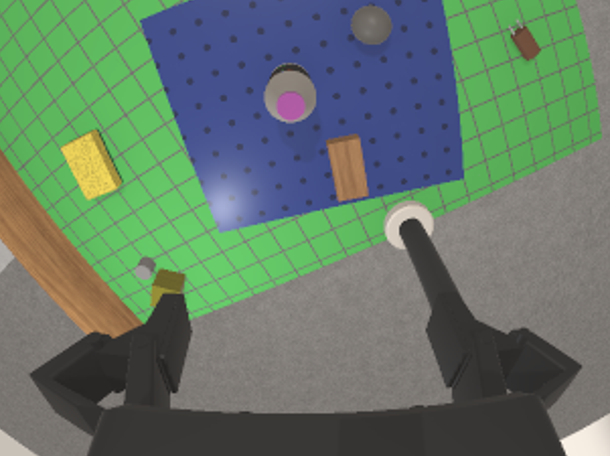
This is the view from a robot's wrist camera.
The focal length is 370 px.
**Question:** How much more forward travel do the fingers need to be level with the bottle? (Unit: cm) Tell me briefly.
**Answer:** 29.8cm from the fingertips.

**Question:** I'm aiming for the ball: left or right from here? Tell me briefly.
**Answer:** I'm going with right.

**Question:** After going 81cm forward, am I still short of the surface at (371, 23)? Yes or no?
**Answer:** no

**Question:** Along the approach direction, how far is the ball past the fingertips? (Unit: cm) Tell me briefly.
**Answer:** 41.5cm in the pointing direction.

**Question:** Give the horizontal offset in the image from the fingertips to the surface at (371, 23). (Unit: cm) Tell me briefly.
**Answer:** About 10.5cm right, I think.

